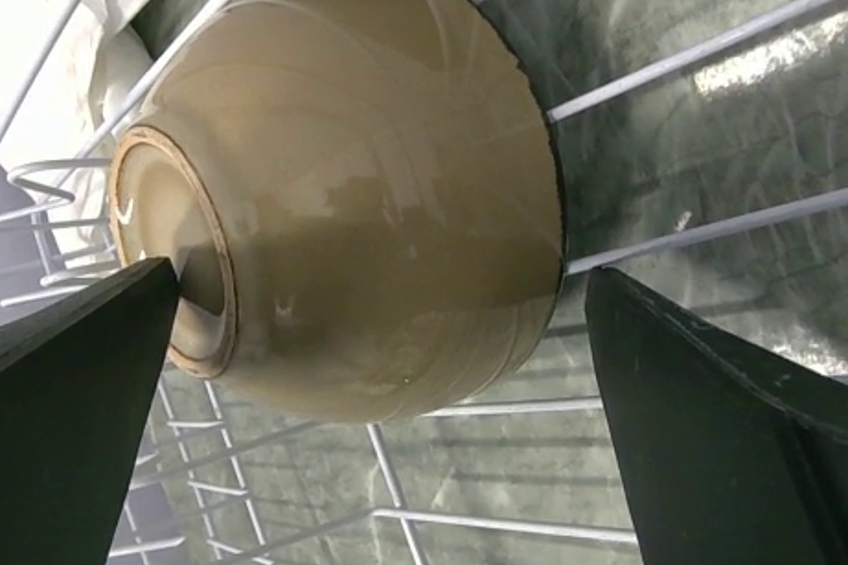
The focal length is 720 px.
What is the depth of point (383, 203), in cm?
13.2
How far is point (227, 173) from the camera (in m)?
0.133
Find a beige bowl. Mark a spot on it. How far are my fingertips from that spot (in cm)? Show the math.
Where the fingertips would meet: pixel (384, 265), depth ≈ 14.9 cm
Beige bowl: pixel (339, 151), depth ≈ 13.2 cm
Forward = object depth - fingertip depth = 13.2 - 14.9 = -1.7 cm
Right of the fingertips ≈ -0.8 cm
Down from the fingertips ≈ -2.3 cm
Straight-line distance = √(forward² + right² + down²) = √((-1.7)² + (-0.8)² + (-2.3)²) = 3.0 cm
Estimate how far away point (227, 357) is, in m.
0.138
